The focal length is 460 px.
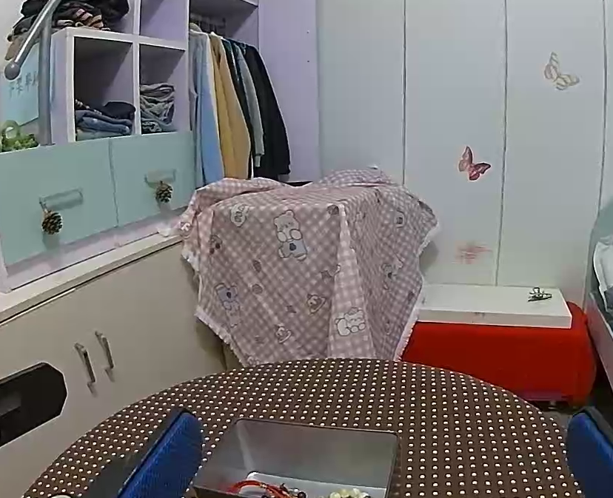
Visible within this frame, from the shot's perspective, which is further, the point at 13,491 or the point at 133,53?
the point at 133,53

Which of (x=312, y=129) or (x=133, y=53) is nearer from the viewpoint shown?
(x=133, y=53)

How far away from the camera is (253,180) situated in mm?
1515

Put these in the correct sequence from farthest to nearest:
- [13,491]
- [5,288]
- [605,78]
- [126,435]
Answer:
[605,78]
[5,288]
[13,491]
[126,435]

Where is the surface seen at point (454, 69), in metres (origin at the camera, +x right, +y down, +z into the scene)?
(0.545, -0.705, 1.604)

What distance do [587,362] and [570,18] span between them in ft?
4.260

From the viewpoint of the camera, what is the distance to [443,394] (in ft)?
1.617

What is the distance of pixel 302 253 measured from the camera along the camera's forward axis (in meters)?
1.207

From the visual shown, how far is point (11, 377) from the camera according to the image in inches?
4.81

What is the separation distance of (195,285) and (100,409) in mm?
482

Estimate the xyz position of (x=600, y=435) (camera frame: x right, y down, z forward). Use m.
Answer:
(0.067, 0.043, 0.084)

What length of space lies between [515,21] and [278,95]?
980mm

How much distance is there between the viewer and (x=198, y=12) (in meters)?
1.638

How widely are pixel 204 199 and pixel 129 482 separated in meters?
1.298

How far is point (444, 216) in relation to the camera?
1759mm

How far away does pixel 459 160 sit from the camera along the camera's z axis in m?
1.686

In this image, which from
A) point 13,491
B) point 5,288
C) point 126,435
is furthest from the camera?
point 5,288

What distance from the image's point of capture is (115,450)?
43.8cm

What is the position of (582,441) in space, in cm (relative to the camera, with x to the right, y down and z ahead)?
(6.6, 4.7, 9.0)

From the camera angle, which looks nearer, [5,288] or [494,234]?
[5,288]

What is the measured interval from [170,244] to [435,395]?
3.016 ft

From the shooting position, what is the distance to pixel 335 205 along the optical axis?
3.778 feet

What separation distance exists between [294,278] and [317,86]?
90.7 cm
